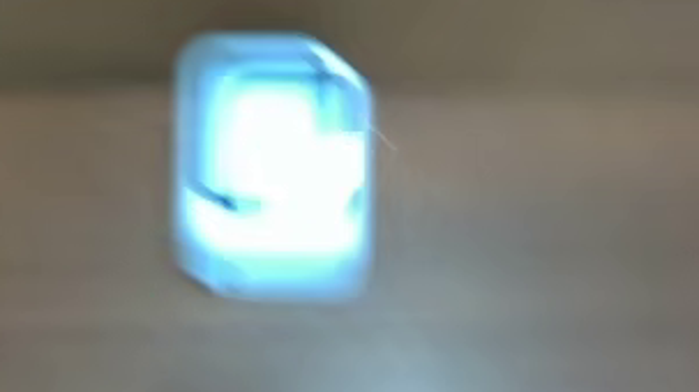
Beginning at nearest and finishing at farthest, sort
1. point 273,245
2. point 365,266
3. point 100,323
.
point 273,245
point 100,323
point 365,266

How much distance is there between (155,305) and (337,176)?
0.451ft

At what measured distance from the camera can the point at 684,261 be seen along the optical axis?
19.06 inches

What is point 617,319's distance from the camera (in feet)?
1.527

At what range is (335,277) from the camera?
1.423 ft

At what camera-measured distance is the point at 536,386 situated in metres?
0.445

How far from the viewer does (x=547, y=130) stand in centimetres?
50.9

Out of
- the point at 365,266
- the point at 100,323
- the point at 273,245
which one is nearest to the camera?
the point at 273,245

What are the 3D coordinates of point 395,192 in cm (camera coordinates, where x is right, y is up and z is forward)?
(2.7, 0.2, 48.2)

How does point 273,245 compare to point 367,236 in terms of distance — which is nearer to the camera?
point 273,245

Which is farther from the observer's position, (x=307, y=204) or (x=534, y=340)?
(x=534, y=340)

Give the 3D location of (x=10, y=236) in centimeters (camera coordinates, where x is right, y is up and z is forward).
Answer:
(-21.2, -2.5, 44.3)

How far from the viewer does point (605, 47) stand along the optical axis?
19.26 inches

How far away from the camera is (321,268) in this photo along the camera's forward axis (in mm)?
414

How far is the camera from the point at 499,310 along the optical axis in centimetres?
46.0

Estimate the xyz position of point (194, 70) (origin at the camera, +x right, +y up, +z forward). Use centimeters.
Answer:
(-8.5, 6.9, 40.5)

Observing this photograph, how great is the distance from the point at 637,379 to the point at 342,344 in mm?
167

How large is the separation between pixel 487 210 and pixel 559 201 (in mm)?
45

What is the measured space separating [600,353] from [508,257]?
0.242 feet

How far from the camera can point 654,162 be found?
50.8cm

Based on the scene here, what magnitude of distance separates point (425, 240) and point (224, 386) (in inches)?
5.89

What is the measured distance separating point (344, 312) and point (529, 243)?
121 millimetres

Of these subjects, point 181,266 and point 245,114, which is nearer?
point 245,114
